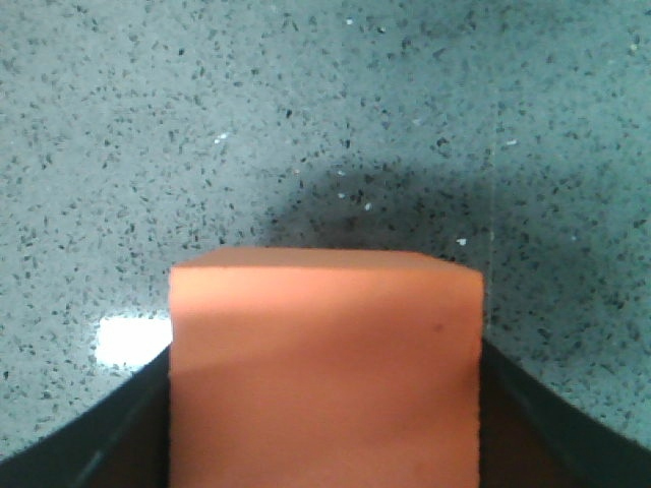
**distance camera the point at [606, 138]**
About 17.1 cm from the camera.

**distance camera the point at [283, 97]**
About 17.5 cm from the camera.

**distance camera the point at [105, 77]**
About 17.7 cm from the camera.

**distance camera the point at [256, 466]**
About 7.9 cm from the camera.

